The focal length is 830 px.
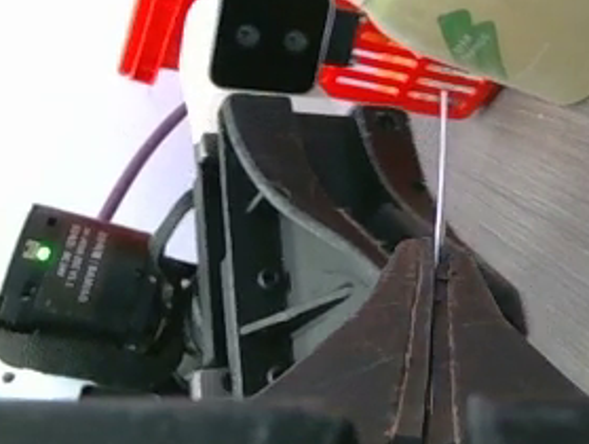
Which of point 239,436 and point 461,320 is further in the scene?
point 461,320

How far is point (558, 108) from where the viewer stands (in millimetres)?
470

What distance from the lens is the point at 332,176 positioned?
0.267 m

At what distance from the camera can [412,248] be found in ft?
0.472

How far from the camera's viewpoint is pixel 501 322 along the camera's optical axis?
10.4 centimetres

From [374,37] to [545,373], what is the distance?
1.430ft

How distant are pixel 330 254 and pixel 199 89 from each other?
11.2 centimetres

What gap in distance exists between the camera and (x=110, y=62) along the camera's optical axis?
74.9 cm

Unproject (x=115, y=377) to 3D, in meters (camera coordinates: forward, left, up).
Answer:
(0.338, 0.067, -0.059)

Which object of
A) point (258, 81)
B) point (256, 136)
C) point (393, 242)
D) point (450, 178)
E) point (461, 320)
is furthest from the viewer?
point (450, 178)

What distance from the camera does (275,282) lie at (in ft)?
0.840

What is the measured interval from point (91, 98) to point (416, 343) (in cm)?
69.5

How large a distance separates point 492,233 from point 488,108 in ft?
0.341

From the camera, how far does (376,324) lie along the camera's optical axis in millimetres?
106

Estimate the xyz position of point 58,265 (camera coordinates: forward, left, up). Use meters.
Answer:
(0.321, 0.084, -0.015)

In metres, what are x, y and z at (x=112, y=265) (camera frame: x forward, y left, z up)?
(0.326, 0.066, -0.015)

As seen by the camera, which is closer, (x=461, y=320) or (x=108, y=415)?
(x=108, y=415)

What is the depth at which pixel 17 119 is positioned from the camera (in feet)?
2.465

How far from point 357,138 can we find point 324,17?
5.7 cm

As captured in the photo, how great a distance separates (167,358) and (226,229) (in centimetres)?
9.4

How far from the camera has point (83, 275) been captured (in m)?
0.322

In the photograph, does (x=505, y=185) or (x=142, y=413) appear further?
(x=505, y=185)

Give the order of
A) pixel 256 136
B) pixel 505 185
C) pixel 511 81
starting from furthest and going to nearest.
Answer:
pixel 505 185, pixel 511 81, pixel 256 136
